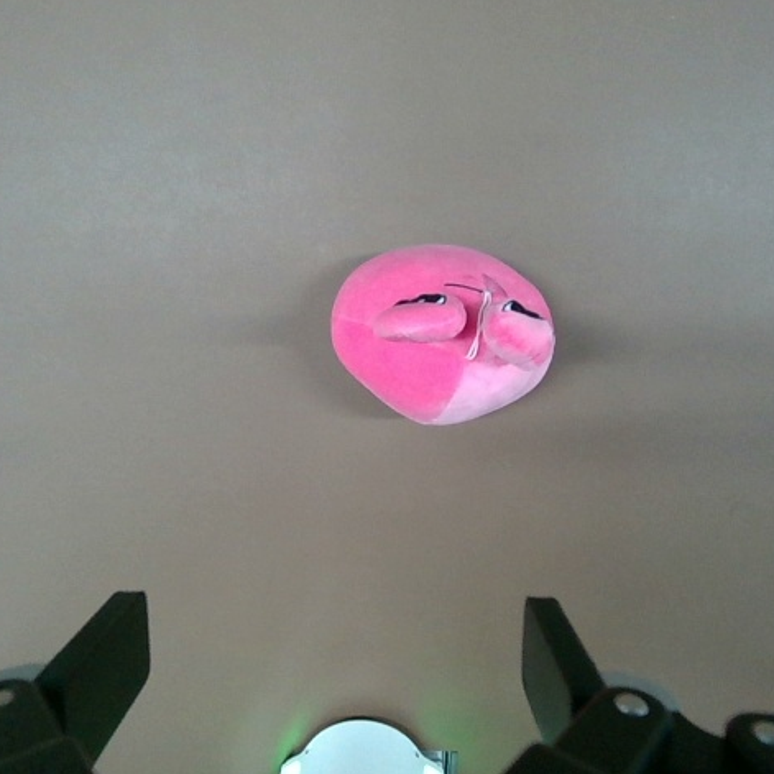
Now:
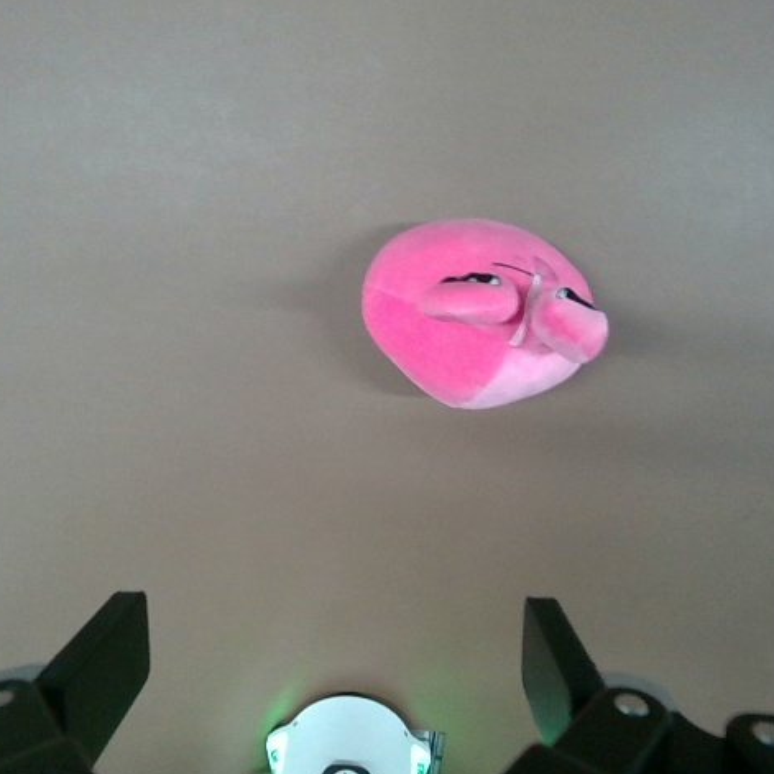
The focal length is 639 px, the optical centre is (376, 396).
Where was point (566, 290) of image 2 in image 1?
[511, 302]
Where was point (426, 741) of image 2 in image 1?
[439, 762]
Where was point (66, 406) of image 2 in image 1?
[64, 454]
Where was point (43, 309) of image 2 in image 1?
[37, 364]
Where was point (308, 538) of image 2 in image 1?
[303, 564]
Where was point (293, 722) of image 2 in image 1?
[305, 750]
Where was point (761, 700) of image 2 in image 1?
[766, 698]
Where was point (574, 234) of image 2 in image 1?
[529, 250]
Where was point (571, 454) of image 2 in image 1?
[550, 462]
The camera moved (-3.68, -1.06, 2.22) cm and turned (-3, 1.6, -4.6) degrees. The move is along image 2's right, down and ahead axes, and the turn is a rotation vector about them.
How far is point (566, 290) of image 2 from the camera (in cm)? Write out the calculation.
Match in image 1: (511, 302)
Lens distortion: small
Without the rotation = (511, 302) rotated by (3, -1.6, 4.6) degrees = (502, 279)
Parallax in x = 502 - 566 = -64 px
Pixels from centre = 502 - 376 = 126 px
Depth = (focal length * move right - pixels from centre * move ahead) / parallax = (639 * (-3.68) - 126 * 2.22) / (-64) = (-2351.52 - 279.72) / (-64) = -2631.24 / (-64) = 41.1 cm
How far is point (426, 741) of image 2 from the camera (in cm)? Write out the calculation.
Match in image 1: (439, 762)
Lens distortion: small
Without the rotation = (439, 762) rotated by (3, -1.6, 4.6) degrees = (392, 721)
Parallax in x = 392 - 426 = -34 px
Pixels from centre = 392 - 376 = 16 px
Depth = (focal length * move right - pixels from centre * move ahead) / parallax = (639 * (-3.68) - 16 * 2.22) / (-34) = (-2351.52 - 35.52) / (-34) = -2387.04 / (-34) = 70.2 cm
